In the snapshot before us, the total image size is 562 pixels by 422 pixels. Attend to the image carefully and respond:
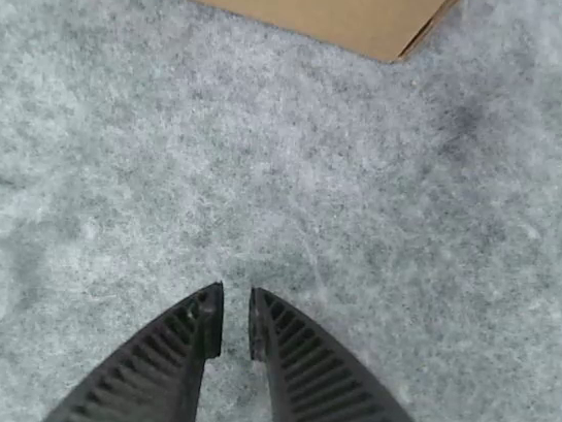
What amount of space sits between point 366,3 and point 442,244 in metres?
0.074

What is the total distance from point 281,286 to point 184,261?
3.0 cm

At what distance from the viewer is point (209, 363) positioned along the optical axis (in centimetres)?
13.2

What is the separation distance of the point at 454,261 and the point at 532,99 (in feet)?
0.205

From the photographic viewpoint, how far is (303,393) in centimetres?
9.1

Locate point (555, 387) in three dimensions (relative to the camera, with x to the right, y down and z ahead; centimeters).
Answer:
(8.4, 5.4, 14.3)

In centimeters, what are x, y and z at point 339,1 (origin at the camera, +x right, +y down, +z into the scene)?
(1.6, -5.8, 13.2)

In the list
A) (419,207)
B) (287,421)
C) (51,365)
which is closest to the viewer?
(287,421)

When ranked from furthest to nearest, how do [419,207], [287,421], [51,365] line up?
[419,207], [51,365], [287,421]

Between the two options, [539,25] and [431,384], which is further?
[539,25]

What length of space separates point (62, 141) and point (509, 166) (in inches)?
5.49

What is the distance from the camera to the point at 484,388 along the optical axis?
14.0 centimetres

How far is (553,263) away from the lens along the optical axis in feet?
0.488

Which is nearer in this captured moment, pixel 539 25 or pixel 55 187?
pixel 55 187

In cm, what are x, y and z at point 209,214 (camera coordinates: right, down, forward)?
(-2.1, 0.1, 13.9)

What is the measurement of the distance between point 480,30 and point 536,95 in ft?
0.095

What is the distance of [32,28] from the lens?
0.142m

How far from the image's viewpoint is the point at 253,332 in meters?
0.118

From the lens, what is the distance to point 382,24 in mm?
135

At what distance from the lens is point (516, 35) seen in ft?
0.533

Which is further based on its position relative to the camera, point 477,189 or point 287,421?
point 477,189

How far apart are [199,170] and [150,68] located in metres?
0.036

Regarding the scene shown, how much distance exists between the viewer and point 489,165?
0.152m
